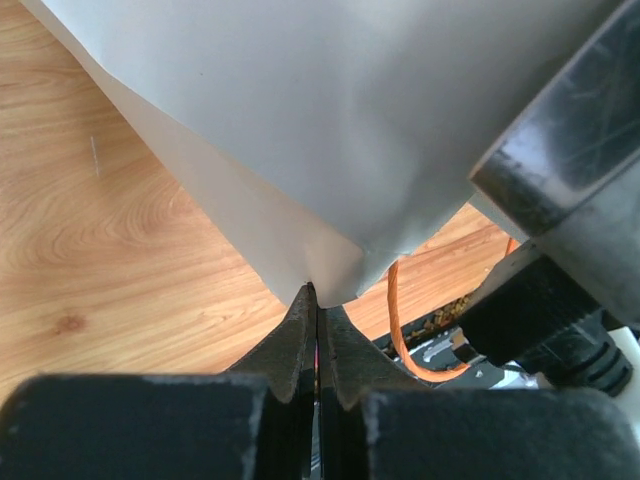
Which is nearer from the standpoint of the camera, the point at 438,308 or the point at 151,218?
the point at 151,218

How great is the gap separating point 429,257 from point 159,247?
0.255 meters

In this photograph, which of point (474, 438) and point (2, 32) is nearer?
point (474, 438)

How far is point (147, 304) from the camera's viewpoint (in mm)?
289

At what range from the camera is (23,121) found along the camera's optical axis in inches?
9.02

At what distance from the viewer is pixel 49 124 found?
0.773 ft

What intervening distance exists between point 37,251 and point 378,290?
26.8 cm

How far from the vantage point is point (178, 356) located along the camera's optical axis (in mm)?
310

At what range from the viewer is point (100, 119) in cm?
24.8

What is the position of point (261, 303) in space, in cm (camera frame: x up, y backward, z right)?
(-4.9, -33.6, -4.5)

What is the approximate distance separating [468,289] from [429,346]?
0.249 ft

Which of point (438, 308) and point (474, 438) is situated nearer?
point (474, 438)

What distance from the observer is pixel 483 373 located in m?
0.523

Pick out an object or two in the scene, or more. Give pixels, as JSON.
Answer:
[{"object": "white bag", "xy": [310, 120]}]

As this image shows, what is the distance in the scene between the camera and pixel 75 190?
9.84 inches

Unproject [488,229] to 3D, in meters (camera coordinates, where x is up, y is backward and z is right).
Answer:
(0.011, -0.465, 0.182)

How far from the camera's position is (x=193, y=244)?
0.296 metres

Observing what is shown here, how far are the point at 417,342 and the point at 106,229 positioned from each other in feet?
1.067
